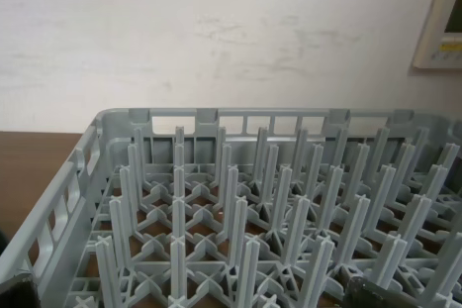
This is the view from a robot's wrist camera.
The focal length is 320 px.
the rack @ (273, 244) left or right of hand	Right
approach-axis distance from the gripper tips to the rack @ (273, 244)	21.0 cm
